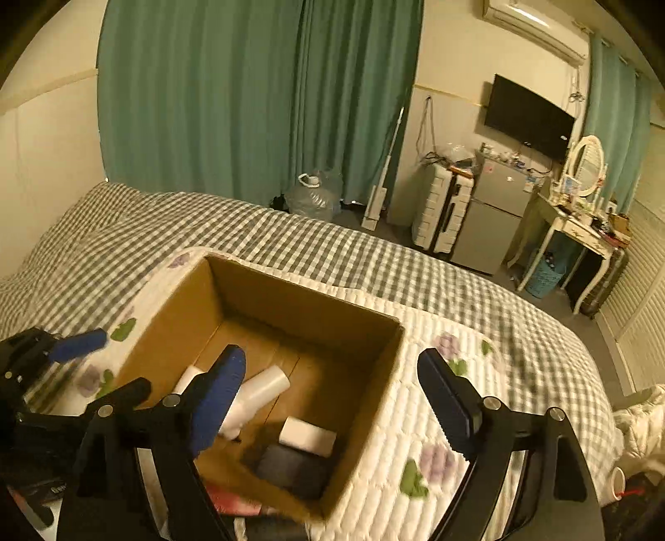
measured depth of pixel (143, 114)	0.7 meters.
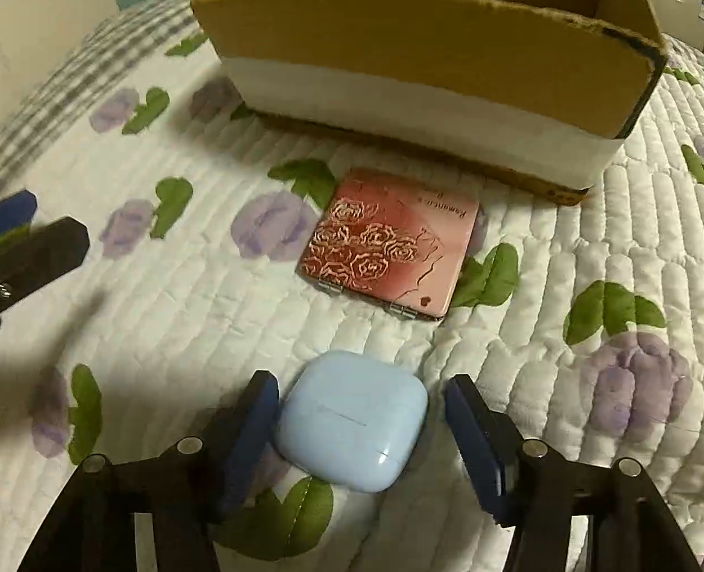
measured depth of pixel (404, 8)	0.1 meters.
